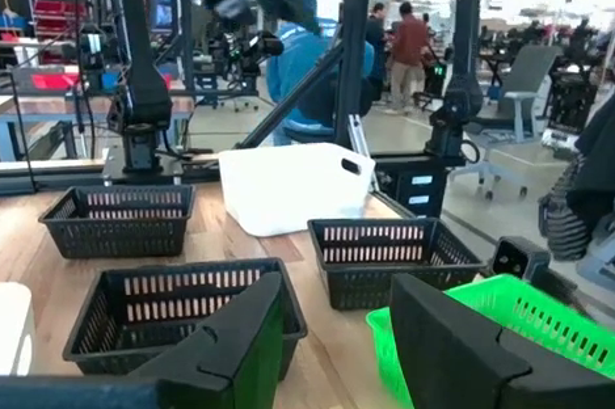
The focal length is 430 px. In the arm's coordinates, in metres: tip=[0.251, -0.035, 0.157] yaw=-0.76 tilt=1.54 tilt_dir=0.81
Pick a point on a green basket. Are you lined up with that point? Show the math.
Green basket: pixel (527, 323)
Spot straight below the gripper: below the picture
Gap right in the picture: about 0.180 m
Gap up in the picture: about 0.201 m
Picture right, in the arm's axes = (cos(yaw), sin(yaw)) = (cos(-0.76), sin(-0.76)) = (0.725, -0.689)
Picture up, in the arm's axes = (-sin(yaw), cos(yaw)) = (0.689, 0.725)
Move = gap right * picture right + gap up * picture up = 0.180 * (0.725, -0.689) + 0.201 * (0.689, 0.725) = (0.269, 0.022) m
Target = tip + move = (0.251, -0.035) + (0.269, 0.022) = (0.520, -0.013) m
Distance to move = sqrt(0.269^2 + 0.022^2) = 0.270 m
Lined up (within 0.02 m)? 0.270 >= 0.02, so no
